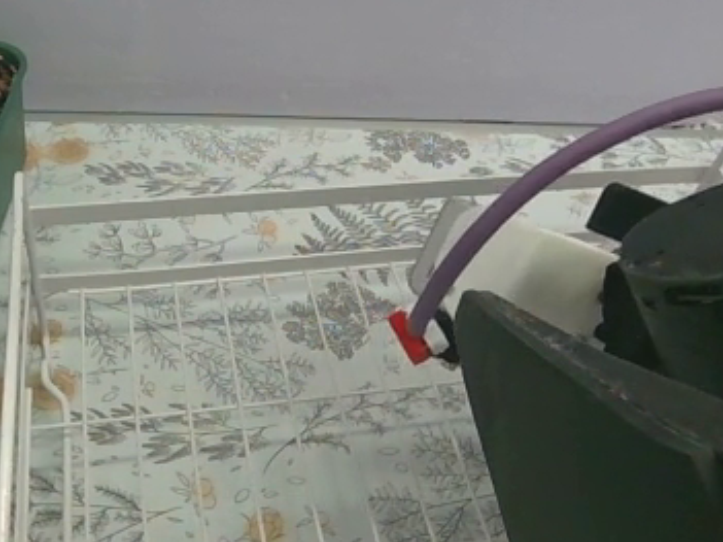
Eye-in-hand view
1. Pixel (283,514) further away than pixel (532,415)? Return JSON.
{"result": true}
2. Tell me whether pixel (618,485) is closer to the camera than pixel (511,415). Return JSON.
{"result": true}
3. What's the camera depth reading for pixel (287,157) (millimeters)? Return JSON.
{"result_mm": 604}
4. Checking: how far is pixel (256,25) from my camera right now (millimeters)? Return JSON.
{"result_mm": 594}
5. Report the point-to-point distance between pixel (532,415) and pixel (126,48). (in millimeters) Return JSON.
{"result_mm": 539}
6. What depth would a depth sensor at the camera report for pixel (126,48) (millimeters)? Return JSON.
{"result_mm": 586}
